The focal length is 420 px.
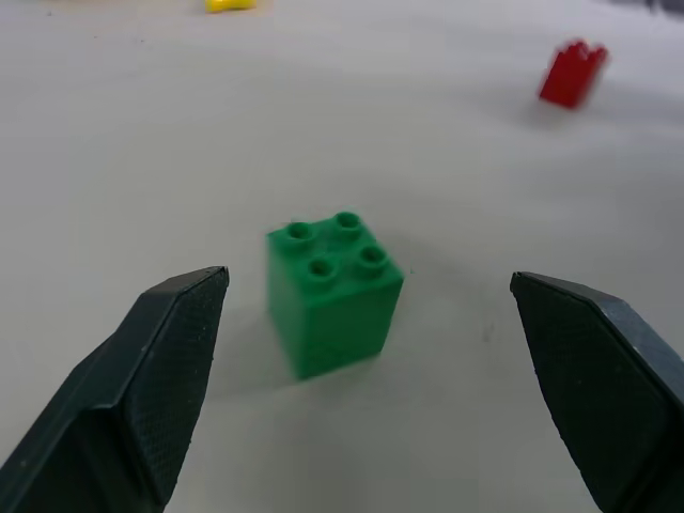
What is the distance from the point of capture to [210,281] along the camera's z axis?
0.295ft

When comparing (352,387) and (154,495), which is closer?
(154,495)

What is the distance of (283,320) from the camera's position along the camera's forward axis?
0.13 meters

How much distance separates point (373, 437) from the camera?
4.42 inches

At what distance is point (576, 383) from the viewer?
7.5cm

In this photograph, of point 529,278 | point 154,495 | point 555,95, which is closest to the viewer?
point 154,495

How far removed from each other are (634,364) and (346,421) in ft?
0.24

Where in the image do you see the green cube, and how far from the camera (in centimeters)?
[332,291], 11.2 centimeters

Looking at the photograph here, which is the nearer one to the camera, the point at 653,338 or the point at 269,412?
the point at 653,338

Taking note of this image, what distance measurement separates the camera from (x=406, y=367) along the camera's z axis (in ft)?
0.43

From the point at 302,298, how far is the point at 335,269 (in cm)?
1.2

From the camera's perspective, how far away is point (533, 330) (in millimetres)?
91

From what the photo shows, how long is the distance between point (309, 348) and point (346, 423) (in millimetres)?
23

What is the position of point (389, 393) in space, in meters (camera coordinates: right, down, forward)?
(0.014, 0.040, 0.123)

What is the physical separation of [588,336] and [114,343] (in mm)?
78

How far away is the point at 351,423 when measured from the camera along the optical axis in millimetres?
116

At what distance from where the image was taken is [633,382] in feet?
0.21

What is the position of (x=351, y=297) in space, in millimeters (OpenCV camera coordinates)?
(2, 11, 113)
